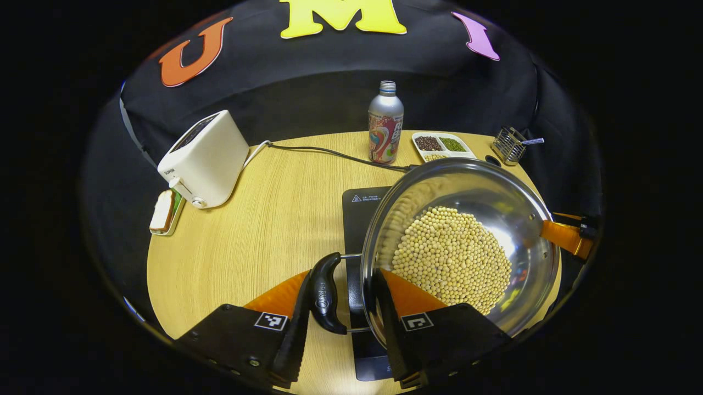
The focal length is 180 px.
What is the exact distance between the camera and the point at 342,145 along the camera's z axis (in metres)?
0.415

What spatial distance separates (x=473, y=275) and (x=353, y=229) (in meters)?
0.173

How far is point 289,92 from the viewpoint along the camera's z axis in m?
0.389

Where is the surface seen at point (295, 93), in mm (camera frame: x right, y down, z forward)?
(-152, -346, 396)

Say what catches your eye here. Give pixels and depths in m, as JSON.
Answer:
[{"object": "round wooden table", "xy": [264, 230], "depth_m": 0.283}, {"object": "black induction cooktop", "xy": [362, 203], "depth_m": 0.243}, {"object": "white toaster", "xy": [206, 159], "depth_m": 0.241}, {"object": "drink bottle", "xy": [386, 123], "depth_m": 0.278}, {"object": "steel pot", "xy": [494, 186], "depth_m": 0.173}]

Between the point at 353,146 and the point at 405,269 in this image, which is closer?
the point at 405,269

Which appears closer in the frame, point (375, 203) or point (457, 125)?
point (375, 203)

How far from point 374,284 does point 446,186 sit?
0.504ft

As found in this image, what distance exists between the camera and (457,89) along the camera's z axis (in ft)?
1.306

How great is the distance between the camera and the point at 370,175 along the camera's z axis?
0.346 metres

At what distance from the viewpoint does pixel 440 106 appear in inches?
18.29

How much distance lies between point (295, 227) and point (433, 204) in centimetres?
21.8

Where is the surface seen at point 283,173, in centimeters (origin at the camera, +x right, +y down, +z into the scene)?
(-14.6, -6.8, 36.7)

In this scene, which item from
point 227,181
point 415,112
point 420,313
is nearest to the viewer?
point 420,313

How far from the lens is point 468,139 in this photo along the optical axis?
41.0cm

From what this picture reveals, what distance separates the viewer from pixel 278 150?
422mm

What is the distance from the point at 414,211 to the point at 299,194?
8.58 inches

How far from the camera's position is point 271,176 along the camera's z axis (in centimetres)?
36.2
